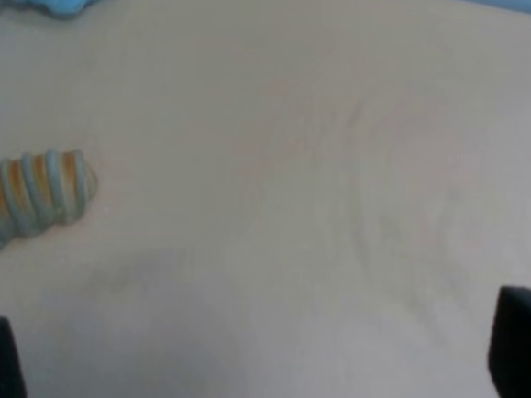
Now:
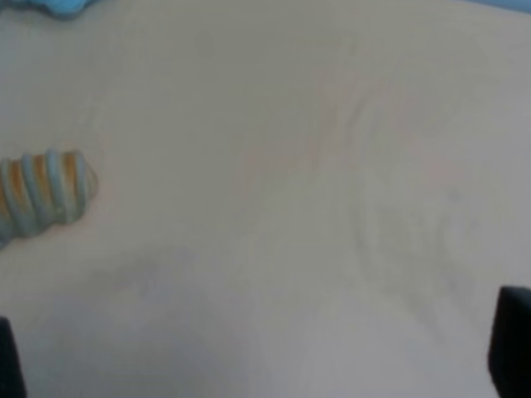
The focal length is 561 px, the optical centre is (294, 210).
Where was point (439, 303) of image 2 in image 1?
[439, 303]
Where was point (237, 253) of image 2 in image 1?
[237, 253]
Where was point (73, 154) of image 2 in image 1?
[73, 154]
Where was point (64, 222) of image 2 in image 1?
[64, 222]
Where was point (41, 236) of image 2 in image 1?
[41, 236]
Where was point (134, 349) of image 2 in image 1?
[134, 350]
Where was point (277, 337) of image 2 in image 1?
[277, 337]
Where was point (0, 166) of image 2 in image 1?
[0, 166]
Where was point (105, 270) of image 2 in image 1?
[104, 270]
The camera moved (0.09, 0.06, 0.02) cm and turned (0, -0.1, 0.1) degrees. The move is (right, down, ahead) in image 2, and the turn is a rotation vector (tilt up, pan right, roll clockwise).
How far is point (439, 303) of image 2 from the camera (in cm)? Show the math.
In image 1: (439, 303)
Lens distortion: small
Without the rotation = (439, 303) rotated by (0, 0.1, -0.1) degrees = (440, 303)
Shift in x = 440 - 439 = 1 px, too small to triangulate
Depth ≈ 40.4 cm
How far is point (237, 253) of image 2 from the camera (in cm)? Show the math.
In image 1: (237, 253)
Lens distortion: small
Without the rotation = (237, 253) rotated by (0, 0.1, -0.1) degrees = (238, 253)
Shift in x = 238 - 237 = 1 px, too small to triangulate
Depth ≈ 42.0 cm
